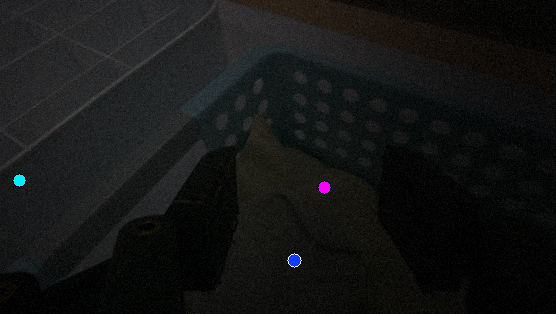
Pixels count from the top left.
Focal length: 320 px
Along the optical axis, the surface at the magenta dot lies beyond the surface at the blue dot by 2.4 centimeters.
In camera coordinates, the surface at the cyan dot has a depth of 14.9 centimeters.
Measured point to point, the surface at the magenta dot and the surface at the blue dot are 4.4 centimeters apart.
